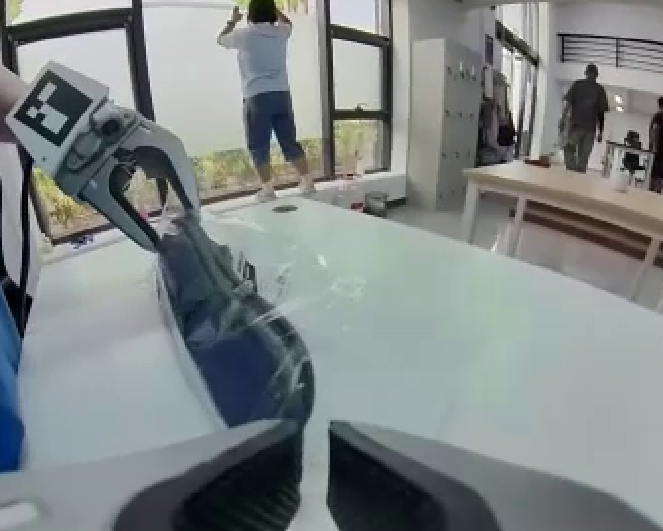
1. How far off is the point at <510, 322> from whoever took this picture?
Approximately 29 cm.
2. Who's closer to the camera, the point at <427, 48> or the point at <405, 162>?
The point at <427, 48>.
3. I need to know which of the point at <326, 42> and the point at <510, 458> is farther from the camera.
The point at <326, 42>.
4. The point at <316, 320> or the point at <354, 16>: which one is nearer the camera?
The point at <316, 320>.
